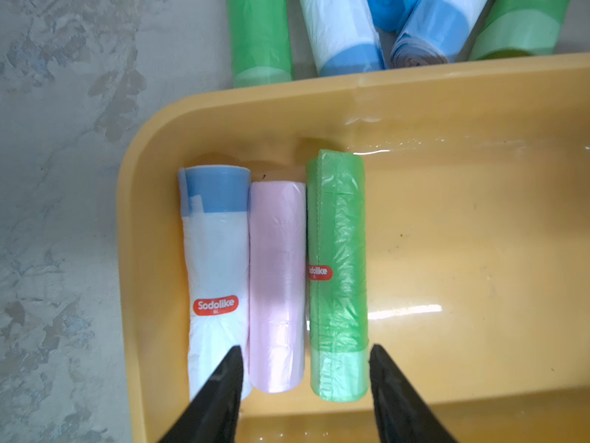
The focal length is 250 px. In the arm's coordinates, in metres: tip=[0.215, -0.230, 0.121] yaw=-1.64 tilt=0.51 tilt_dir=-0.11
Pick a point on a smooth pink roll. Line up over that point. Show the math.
Smooth pink roll: at (277, 288)
Where the gripper would land: (305, 299)
Error right in the image ≈ -0.019 m
Error up in the image ≈ 0.008 m
Image right, in the arm's axes = (cos(yaw), sin(yaw)) = (cos(-1.64), sin(-1.64)) = (-0.069, -0.998)
Image up, in the arm's axes = (-sin(yaw), cos(yaw)) = (0.998, -0.069)
Move = error right · image right + error up · image up = -0.019 · (-0.069, -0.998) + 0.008 · (0.998, -0.069) = (0.009, 0.018) m
Goal = tip + move = (0.215, -0.230) + (0.009, 0.018) = (0.224, -0.212) m
Distance to move = √(0.009² + 0.018²) = 0.02012 m
Lined up before the move (within 0.02 m)? 0.02012 ≥ 0.02, so no
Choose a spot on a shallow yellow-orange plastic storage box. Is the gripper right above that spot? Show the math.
Shallow yellow-orange plastic storage box: at (131, 269)
Where the gripper would land: (305, 299)
Error right in the image ≈ -0.091 m
Error up in the image ≈ 0.025 m
Image right, in the arm's axes = (cos(yaw), sin(yaw)) = (cos(-1.64), sin(-1.64)) = (-0.069, -0.998)
Image up, in the arm's axes = (-sin(yaw), cos(yaw)) = (0.998, -0.069)
Move = error right · image right + error up · image up = -0.091 · (-0.069, -0.998) + 0.025 · (0.998, -0.069) = (0.031, 0.089) m
Goal = tip + move = (0.215, -0.230) + (0.031, 0.089) = (0.246, -0.141) m
Distance to move = √(0.031² + 0.089²) = 0.094 m
Lined up (within 0.02 m)? 0.094 ≥ 0.02, so no
